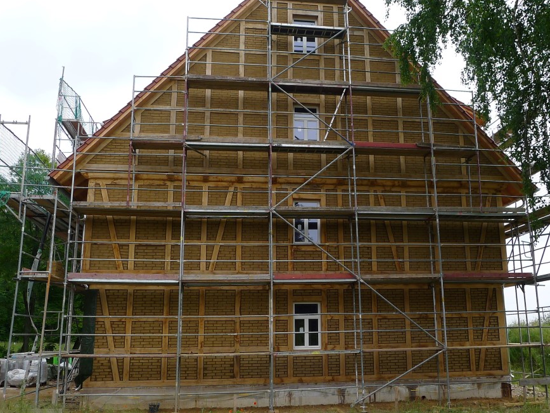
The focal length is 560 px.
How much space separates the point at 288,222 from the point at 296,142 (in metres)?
1.97

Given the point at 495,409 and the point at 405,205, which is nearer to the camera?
the point at 495,409

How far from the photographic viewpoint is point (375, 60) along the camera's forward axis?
1525 cm

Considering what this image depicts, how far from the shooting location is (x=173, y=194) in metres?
14.0

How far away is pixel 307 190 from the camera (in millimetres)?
14216

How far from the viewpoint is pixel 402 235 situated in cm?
1400

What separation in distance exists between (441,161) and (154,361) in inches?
348

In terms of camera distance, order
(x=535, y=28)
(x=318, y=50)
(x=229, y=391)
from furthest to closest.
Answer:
(x=318, y=50) > (x=229, y=391) > (x=535, y=28)

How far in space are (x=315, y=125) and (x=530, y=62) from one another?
592cm

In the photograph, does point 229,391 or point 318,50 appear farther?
point 318,50

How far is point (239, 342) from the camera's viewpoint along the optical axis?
1324cm

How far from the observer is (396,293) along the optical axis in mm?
13669

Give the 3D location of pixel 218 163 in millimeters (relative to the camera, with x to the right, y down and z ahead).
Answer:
(-1401, -1081, 14157)

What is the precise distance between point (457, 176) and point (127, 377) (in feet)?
31.4

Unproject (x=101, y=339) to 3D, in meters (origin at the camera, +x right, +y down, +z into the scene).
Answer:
(-3.93, 3.04, 13.19)

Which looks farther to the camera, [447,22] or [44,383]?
[44,383]

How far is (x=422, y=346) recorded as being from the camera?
1349 cm

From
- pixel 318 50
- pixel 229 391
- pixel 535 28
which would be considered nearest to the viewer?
pixel 535 28

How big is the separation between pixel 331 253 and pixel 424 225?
8.42ft

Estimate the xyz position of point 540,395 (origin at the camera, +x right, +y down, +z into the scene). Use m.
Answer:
(6.78, 4.83, 13.72)

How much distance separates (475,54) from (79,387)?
11.4 m

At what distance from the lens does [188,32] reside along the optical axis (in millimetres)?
14412

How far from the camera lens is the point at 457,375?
13.5 meters
